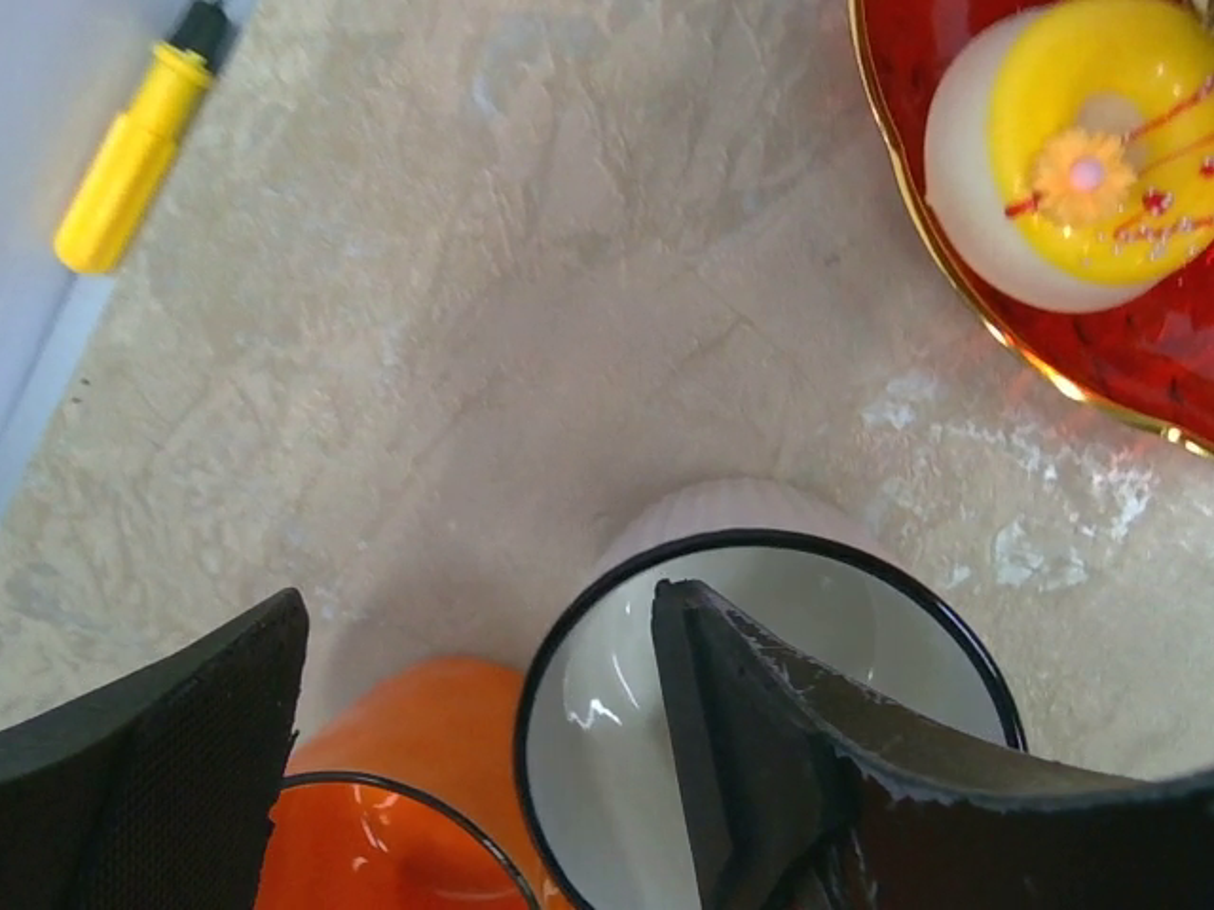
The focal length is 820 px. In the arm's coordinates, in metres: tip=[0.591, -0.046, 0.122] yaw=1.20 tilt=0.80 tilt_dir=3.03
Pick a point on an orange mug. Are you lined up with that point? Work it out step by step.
Orange mug: at (391, 778)
Spot straight below the gripper: (592, 528)
Offset right in the picture ≈ -0.026 m
Offset up in the picture ≈ -0.042 m
Picture right, in the arm's axes = (cos(yaw), sin(yaw)) = (cos(1.20), sin(1.20)) = (0.362, 0.932)
Picture up, in the arm's axes = (-sin(yaw), cos(yaw)) = (-0.932, 0.362)
Move = offset right × picture right + offset up × picture up = -0.026 × (0.362, 0.932) + (-0.042) × (-0.932, 0.362) = (0.030, -0.039) m
Goal = tip + move = (0.591, -0.046) + (0.030, -0.039) = (0.621, -0.085) m
Length of the move = √(0.030² + (-0.039)²) = 0.049 m
Lined up (within 0.02 m)? 0.049 ≥ 0.02, so no
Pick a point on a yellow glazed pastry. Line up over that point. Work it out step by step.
Yellow glazed pastry: at (1089, 124)
Spot straight below the gripper: (592, 528)
Offset right in the picture ≈ 0.112 m
Offset up in the picture ≈ 0.095 m
Picture right, in the arm's axes = (cos(yaw), sin(yaw)) = (cos(1.20), sin(1.20)) = (0.362, 0.932)
Picture up, in the arm's axes = (-sin(yaw), cos(yaw)) = (-0.932, 0.362)
Move = offset right × picture right + offset up × picture up = 0.112 × (0.362, 0.932) + 0.095 × (-0.932, 0.362) = (-0.048, 0.139) m
Goal = tip + move = (0.591, -0.046) + (-0.048, 0.139) = (0.543, 0.093) m
Length of the move = √((-0.048)² + 0.139²) = 0.147 m
Lined up to begin with (within 0.02 m)? 0.147 ≥ 0.02, so no
